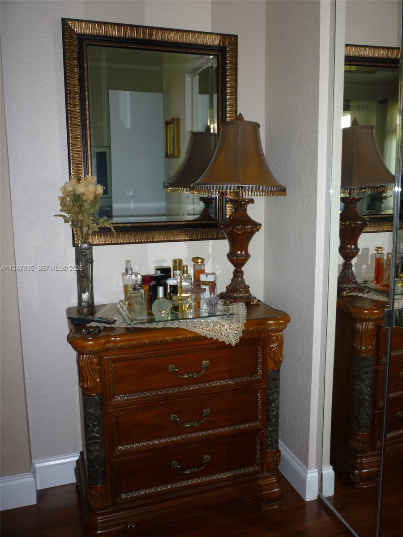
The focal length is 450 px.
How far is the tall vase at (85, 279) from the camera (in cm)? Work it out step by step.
Edges: (83, 243), (86, 316)
Real span ≈ 27.4 cm
Span in pixels = √((86 - 83)² + (316 - 243)²) = 73 px
Depth = focal length · real span / span in pixels = 450 · 27.4 / 73 = 168.9 cm
